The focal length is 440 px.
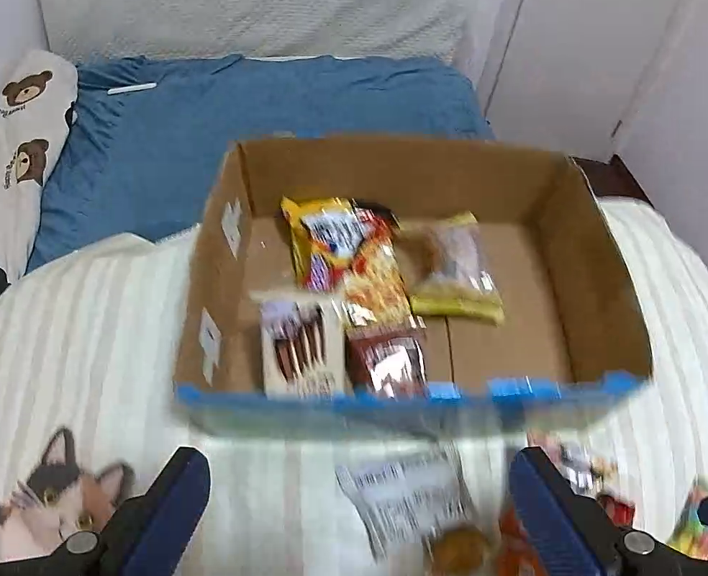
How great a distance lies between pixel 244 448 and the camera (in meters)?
0.327

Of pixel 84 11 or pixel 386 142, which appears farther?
pixel 84 11

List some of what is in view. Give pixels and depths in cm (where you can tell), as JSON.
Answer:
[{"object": "clear white-label pack", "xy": [405, 496]}, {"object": "blue sheet", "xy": [247, 122]}, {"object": "chocolate-stick box", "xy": [301, 345], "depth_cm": 33.9}, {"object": "open cardboard box", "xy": [592, 244], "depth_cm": 35.9}, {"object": "yellow-red bag", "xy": [347, 251], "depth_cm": 40.2}]

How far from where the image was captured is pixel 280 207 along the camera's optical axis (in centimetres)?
45.3

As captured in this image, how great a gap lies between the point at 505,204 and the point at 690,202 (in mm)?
1940

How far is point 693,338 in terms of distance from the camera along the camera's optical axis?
44.9 centimetres

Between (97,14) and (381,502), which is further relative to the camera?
(97,14)

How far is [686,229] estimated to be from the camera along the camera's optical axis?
170.5 cm

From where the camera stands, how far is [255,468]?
0.318 meters

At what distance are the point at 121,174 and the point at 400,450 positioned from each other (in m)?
1.120

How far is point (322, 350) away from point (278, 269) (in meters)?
0.120

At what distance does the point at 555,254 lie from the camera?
0.431 m

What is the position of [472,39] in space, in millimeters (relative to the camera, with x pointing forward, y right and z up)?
(1611, 499, 1073)

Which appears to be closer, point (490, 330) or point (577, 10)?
point (490, 330)

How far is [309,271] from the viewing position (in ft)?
1.294

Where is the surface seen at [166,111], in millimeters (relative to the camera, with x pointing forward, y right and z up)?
(1276, -615, 597)

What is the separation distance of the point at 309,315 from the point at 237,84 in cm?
132.5

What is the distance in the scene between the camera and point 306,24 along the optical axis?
1.431 m
